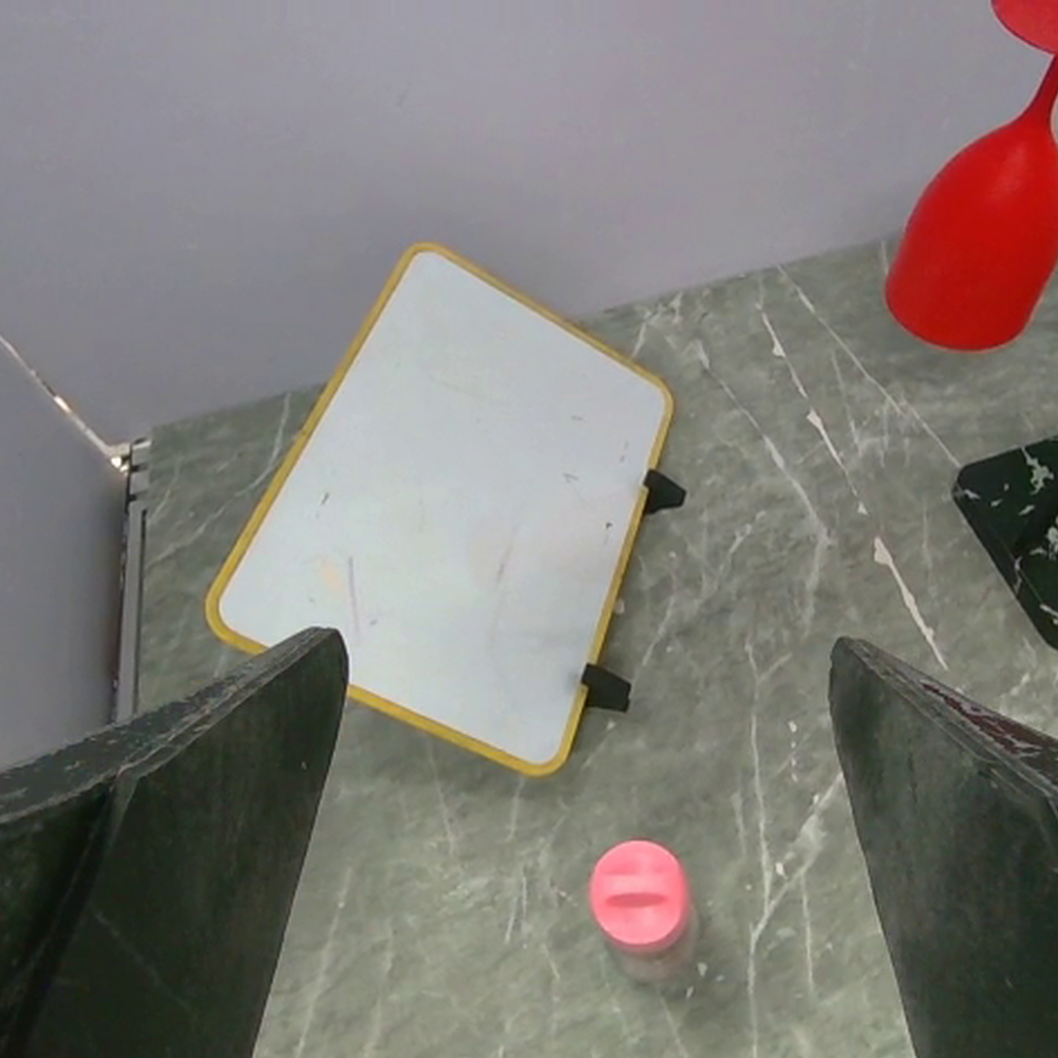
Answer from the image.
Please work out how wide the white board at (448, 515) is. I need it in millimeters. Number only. 207
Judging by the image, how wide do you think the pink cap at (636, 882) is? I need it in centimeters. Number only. 4.1
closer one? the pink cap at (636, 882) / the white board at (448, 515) pink cap
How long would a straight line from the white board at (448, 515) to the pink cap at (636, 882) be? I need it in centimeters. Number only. 24.5
